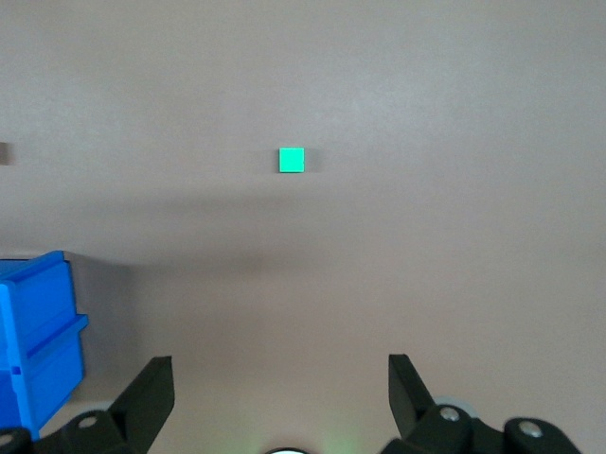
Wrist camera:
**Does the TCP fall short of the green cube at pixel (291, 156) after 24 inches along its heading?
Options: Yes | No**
No

